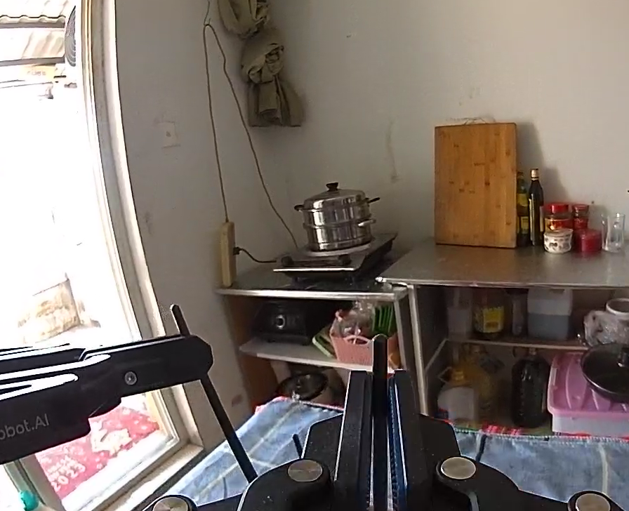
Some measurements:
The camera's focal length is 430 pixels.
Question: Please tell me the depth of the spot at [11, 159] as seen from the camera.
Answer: 281.8 cm

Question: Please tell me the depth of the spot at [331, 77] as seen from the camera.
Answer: 169.5 cm

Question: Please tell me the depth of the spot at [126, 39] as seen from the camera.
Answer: 123.2 cm

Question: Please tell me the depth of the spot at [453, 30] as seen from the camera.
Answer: 139.2 cm

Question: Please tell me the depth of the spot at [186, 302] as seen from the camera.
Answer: 149.3 cm

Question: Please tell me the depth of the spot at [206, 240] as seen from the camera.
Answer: 156.0 cm

